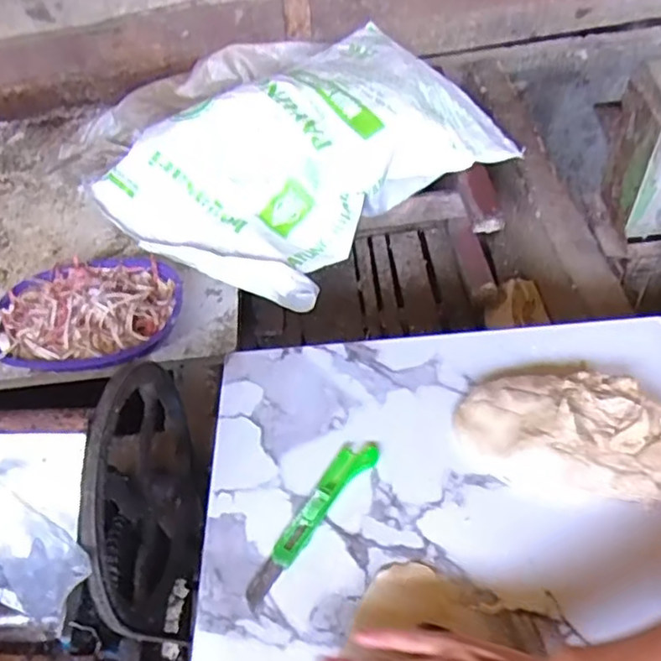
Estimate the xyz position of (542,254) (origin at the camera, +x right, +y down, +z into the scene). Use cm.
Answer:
(39.1, -14.0, 117.8)

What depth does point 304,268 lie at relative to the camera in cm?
106.1

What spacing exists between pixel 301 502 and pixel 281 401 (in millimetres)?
123

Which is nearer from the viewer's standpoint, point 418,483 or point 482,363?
point 418,483

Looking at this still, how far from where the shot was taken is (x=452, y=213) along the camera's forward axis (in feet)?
4.195

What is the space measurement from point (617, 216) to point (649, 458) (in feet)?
1.954

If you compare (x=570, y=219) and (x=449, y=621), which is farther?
(x=570, y=219)

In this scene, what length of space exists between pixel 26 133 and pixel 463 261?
1.065 meters

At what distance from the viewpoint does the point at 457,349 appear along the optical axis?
2.366 feet

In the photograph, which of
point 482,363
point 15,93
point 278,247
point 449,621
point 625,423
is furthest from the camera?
point 15,93

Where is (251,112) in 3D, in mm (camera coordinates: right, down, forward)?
(-133, -366, 1074)

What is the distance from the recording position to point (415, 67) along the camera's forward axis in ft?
4.051

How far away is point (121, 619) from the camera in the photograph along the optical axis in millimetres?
555

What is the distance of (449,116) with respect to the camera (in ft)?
3.851

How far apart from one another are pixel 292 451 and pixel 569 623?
29.6cm

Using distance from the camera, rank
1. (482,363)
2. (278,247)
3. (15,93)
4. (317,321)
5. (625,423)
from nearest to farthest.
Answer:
(625,423) → (482,363) → (278,247) → (317,321) → (15,93)

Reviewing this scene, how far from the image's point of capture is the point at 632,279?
1.046 m

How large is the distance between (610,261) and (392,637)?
0.775m

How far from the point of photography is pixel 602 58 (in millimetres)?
1583

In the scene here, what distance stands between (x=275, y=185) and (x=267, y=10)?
1.936 feet

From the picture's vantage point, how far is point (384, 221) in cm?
130.3

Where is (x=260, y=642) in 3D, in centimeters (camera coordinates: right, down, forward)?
(-6.0, 26.6, 54.5)
